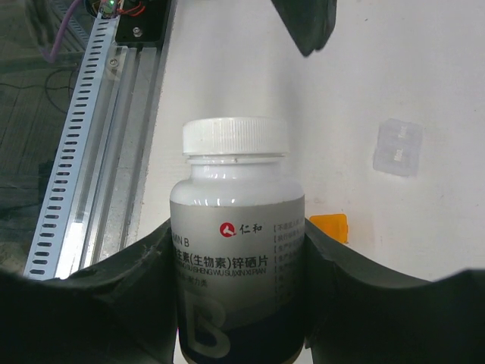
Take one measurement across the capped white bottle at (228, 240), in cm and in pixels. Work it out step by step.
Physical span ≈ 4.7 cm
Opposite edges: (172, 240), (304, 240)
Span in the image = 304 - 172 = 132 px
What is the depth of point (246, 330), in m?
0.09
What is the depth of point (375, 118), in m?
0.35
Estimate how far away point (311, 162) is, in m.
0.34
